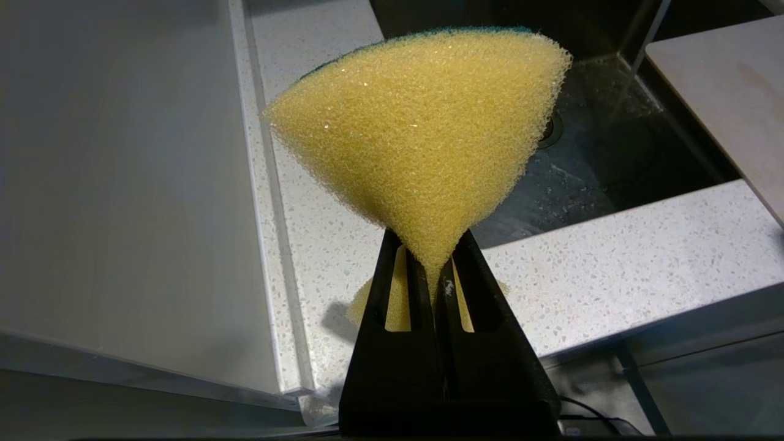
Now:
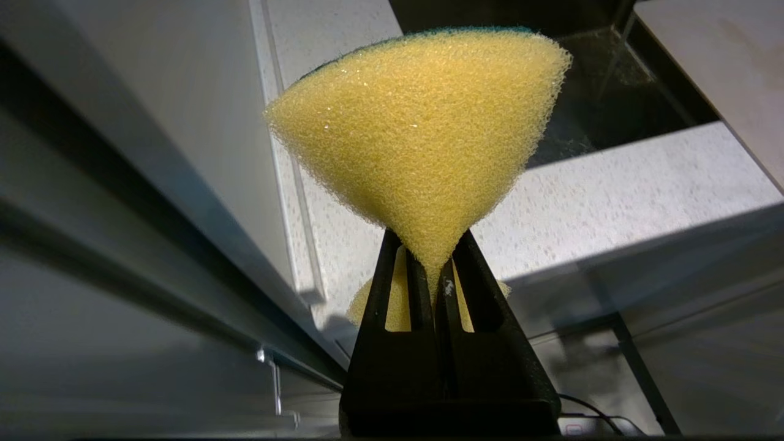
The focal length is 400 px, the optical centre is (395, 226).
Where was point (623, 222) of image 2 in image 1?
[638, 298]
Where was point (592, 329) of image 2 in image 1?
[596, 356]
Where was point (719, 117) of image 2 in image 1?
[740, 174]
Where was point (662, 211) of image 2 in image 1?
[681, 285]
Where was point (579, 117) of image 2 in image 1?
[585, 150]
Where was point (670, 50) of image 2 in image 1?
[686, 97]
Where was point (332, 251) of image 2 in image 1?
[324, 329]
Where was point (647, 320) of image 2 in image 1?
[653, 351]
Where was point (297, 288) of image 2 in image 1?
[283, 386]
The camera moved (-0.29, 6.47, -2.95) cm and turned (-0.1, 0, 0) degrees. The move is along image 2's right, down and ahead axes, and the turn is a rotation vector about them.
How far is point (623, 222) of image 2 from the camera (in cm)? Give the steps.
In image 1: (638, 298)
Lens distortion: small
With the camera's turn undone = (638, 298) rotated by (0.1, 0, 0) degrees = (638, 297)
Shift in y = 297 - 222 = 75 px
Pixels from centre = 297 - 226 = 71 px
Depth = (focal length · move down - pixels from centre · move ahead) / shift = (400 · 6.47 - 71 · (-2.95)) / 75 = (2588 - (-209.45)) / 75 = 2797.45 / 75 = 37.3 cm
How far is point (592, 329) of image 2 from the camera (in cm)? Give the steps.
In image 1: (596, 356)
Lens distortion: small
With the camera's turn undone = (596, 356) rotated by (0.1, 0, 0) degrees = (596, 355)
Shift in y = 355 - 329 = 26 px
Pixels from centre = 355 - 226 = 129 px
Depth = (focal length · move down - pixels from centre · move ahead) / shift = (400 · 6.47 - 129 · (-2.95)) / 26 = (2588 - (-380.55)) / 26 = 2968.55 / 26 = 114.2 cm
